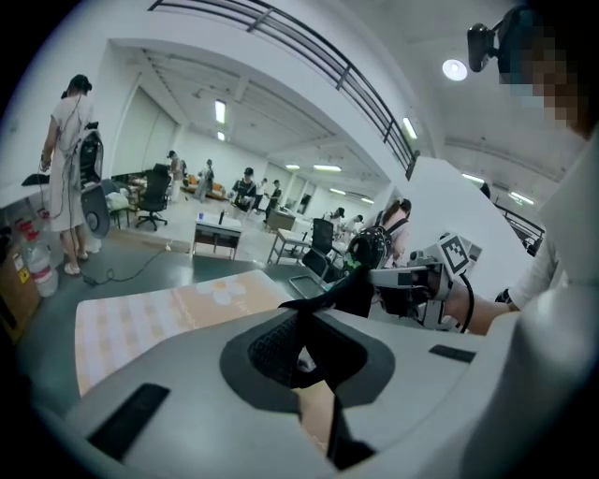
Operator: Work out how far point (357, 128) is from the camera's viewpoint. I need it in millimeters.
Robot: Around 1873 millimeters.
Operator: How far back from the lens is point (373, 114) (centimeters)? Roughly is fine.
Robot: Around 205 centimeters.
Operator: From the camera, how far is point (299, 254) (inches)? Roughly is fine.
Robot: Around 108 inches.
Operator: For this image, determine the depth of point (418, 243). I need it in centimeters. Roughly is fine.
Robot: Around 290 centimeters.
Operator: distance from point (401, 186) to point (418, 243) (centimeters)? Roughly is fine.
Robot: Around 153 centimeters.
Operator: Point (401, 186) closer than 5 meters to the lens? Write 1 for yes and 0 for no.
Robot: 1
